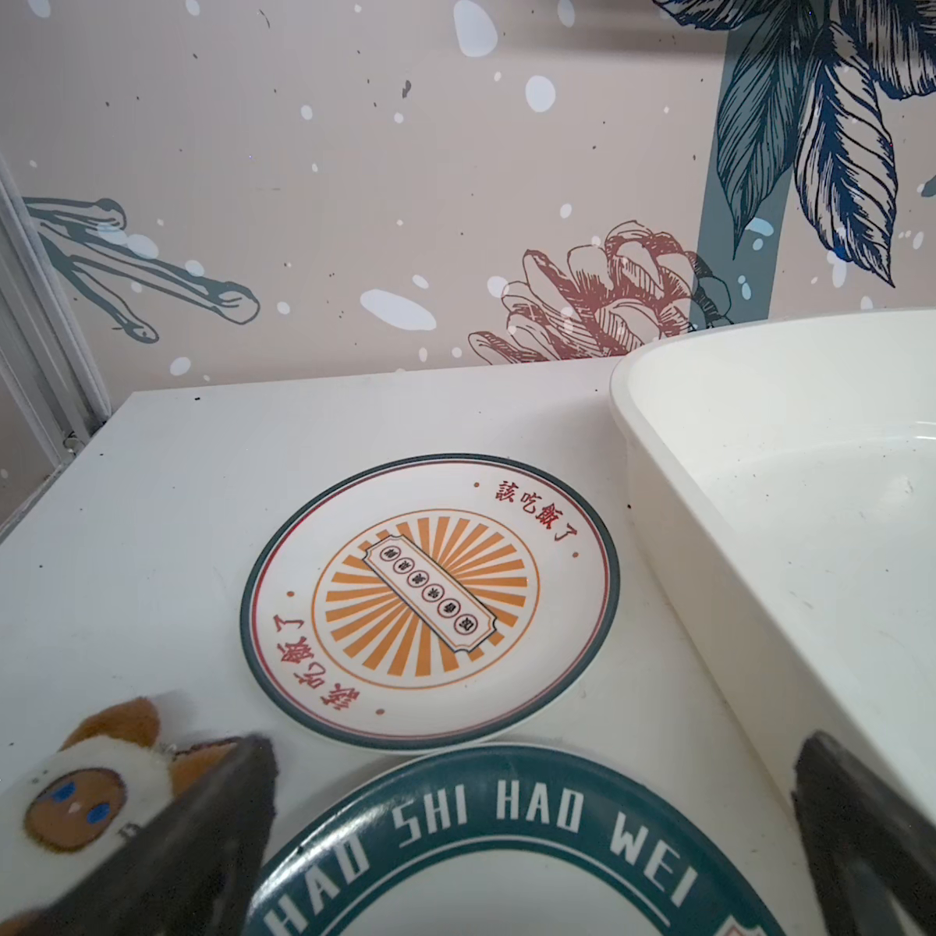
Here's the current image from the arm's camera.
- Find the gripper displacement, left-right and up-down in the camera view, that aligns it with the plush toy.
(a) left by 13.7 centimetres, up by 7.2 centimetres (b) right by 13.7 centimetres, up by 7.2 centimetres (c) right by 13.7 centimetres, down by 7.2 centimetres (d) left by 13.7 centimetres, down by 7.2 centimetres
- (d)
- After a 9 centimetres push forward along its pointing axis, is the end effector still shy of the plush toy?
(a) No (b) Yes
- (a)
